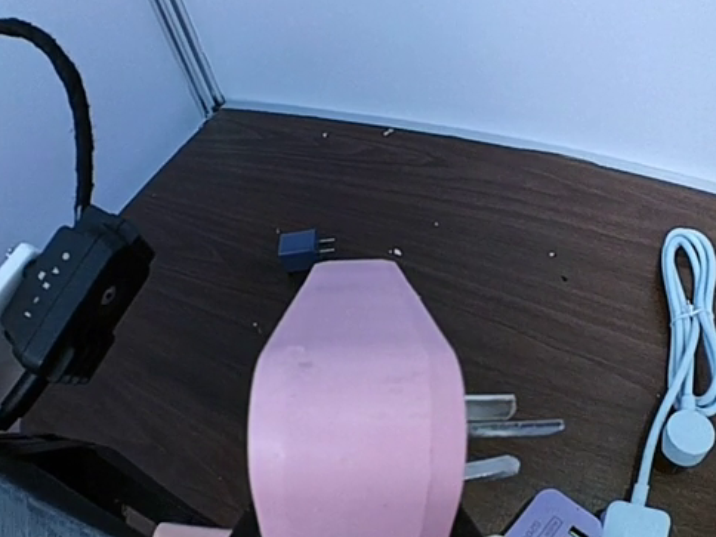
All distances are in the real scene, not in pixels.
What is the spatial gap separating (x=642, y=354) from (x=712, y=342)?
0.058 metres

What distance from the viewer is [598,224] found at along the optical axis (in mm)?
428

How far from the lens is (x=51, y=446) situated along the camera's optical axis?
0.134m

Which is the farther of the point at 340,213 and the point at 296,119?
the point at 296,119

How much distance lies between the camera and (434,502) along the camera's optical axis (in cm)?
6.8

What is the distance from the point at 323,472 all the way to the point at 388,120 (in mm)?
565

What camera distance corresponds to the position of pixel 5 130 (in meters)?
0.464

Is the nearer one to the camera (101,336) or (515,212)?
(101,336)

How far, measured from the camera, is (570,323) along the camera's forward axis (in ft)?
1.226

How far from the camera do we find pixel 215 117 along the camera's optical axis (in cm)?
67.9

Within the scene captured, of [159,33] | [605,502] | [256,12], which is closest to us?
[605,502]

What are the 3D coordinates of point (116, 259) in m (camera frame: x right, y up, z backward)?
(-0.070, 0.002, -0.134)

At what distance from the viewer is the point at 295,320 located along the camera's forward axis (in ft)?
0.286

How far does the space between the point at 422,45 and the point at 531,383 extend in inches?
14.36

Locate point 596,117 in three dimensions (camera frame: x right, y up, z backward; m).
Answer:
(0.248, 0.154, -0.463)

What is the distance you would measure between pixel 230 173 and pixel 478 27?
0.331 meters

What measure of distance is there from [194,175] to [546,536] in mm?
543

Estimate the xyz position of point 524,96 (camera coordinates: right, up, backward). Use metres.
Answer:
(0.177, 0.180, -0.490)

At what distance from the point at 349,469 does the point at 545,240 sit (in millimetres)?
403

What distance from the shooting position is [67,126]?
1.770 ft

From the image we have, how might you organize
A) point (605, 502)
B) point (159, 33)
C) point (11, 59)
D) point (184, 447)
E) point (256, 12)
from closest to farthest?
point (605, 502) → point (184, 447) → point (11, 59) → point (256, 12) → point (159, 33)

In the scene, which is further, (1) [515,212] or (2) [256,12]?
(2) [256,12]

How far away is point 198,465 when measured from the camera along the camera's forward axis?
1.171ft
